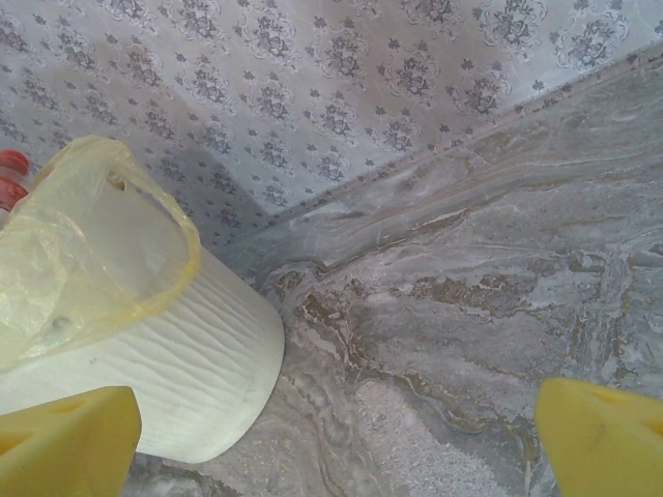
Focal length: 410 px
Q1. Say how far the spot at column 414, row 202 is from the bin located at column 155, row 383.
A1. About 34.5 cm.

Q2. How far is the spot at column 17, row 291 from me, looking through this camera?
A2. About 26.9 cm.

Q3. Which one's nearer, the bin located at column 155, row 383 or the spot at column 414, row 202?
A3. The bin located at column 155, row 383.

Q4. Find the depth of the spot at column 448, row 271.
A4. About 40.7 cm.

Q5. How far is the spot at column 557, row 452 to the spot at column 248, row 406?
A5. About 39.8 cm.

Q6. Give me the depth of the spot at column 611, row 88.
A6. About 41.5 cm.

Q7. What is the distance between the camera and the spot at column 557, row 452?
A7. About 8.6 cm.

